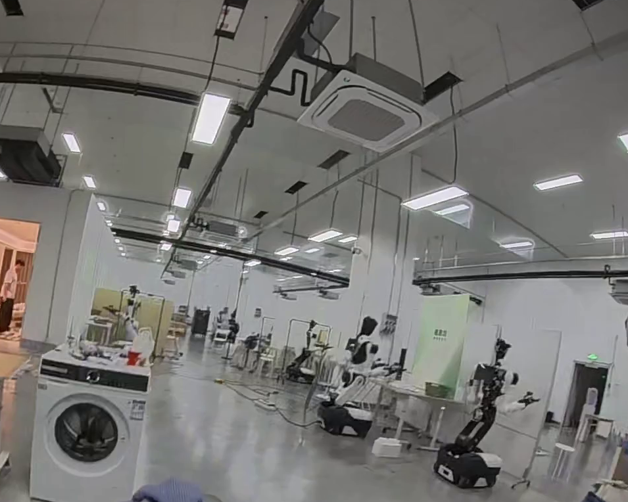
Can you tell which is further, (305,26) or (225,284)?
(225,284)

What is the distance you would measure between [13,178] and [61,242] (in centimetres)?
154.4

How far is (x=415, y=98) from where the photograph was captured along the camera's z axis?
334.7cm

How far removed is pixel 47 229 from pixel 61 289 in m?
1.161

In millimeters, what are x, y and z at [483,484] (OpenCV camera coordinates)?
(1999, 2250, 3298)

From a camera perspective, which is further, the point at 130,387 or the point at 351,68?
the point at 351,68

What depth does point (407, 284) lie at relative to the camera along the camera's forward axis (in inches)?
296.79

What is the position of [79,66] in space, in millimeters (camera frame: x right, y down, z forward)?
(-3516, -3341, 5010)

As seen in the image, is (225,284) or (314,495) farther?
(225,284)

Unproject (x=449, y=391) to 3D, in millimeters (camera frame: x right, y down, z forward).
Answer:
(1888, 1707, 4633)

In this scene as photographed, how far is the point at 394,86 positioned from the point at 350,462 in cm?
360.6

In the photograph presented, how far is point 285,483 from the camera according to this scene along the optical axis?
259.0cm

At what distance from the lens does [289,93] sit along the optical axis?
393.3cm

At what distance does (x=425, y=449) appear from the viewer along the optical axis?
176.05 inches

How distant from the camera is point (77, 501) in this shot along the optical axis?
135.8cm

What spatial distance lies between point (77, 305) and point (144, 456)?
15.151 feet

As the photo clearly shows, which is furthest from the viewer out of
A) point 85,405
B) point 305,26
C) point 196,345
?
point 196,345

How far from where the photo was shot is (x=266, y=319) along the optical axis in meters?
7.983

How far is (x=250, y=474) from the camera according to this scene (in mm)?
2621

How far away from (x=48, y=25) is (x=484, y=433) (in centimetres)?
789.1

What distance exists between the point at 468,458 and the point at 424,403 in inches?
86.66

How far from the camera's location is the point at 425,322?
5701 millimetres

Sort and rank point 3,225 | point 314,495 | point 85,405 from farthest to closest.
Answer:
point 3,225 → point 314,495 → point 85,405
